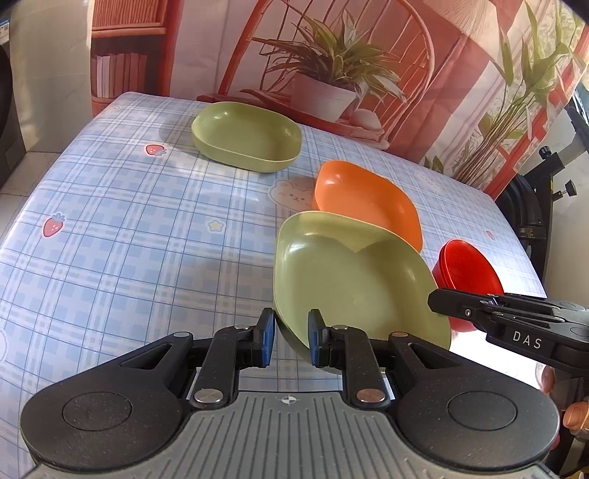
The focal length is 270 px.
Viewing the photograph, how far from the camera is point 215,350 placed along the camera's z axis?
81mm

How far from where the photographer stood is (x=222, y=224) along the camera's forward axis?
27.5cm

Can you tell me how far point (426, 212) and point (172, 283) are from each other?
402 mm

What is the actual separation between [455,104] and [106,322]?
78.9 centimetres

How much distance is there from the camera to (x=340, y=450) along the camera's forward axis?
0.140ft

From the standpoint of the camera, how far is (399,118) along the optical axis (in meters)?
0.59

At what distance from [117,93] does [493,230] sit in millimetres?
894

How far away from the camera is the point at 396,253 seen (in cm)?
23.5

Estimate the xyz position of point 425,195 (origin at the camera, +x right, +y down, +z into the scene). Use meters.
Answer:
(0.254, -0.099, 0.463)

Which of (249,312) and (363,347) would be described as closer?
(363,347)

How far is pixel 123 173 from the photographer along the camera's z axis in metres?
0.27

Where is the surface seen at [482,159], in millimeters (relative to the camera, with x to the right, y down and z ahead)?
(589, -272, 656)

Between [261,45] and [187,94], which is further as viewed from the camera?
[187,94]

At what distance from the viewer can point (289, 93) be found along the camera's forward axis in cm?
52.4

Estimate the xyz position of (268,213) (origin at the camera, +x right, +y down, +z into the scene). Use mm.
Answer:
(-22, -39, 305)

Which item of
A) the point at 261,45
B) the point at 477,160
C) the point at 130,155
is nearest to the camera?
the point at 130,155

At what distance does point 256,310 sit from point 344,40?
0.52 metres

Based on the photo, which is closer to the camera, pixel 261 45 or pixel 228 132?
pixel 228 132

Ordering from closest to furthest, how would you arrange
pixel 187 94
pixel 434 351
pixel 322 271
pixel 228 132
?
pixel 434 351 < pixel 322 271 < pixel 228 132 < pixel 187 94

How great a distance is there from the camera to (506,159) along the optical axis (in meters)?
0.64

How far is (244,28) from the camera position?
1.303ft

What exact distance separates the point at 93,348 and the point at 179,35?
0.54 metres

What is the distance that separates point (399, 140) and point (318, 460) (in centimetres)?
74.0
